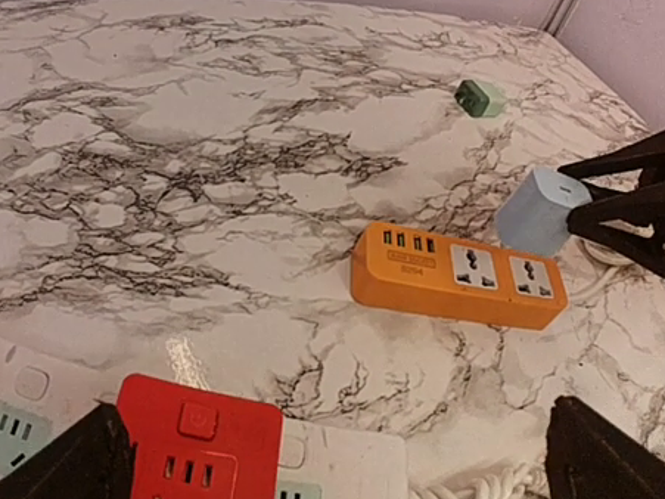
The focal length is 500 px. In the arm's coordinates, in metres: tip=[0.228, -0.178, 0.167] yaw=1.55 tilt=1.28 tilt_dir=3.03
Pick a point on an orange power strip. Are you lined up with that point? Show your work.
Orange power strip: at (407, 270)
Spot straight below the gripper: (273, 498)
Offset right in the picture ~ 0.087 m
Offset up in the picture ~ 0.157 m
Picture right, in the arm's axes = (cos(yaw), sin(yaw)) = (cos(1.55), sin(1.55)) = (0.021, 1.000)
Picture up, in the arm's axes = (-sin(yaw), cos(yaw)) = (-1.000, 0.021)
Move = offset right * picture right + offset up * picture up = 0.087 * (0.021, 1.000) + 0.157 * (-1.000, 0.021) = (-0.155, 0.090) m
Target = tip + move = (0.228, -0.178) + (-0.155, 0.090) = (0.073, -0.088) m
Length of the move = sqrt((-0.155)**2 + 0.090**2) = 0.179 m
Lined up (within 0.02 m)? 0.179 >= 0.02, so no
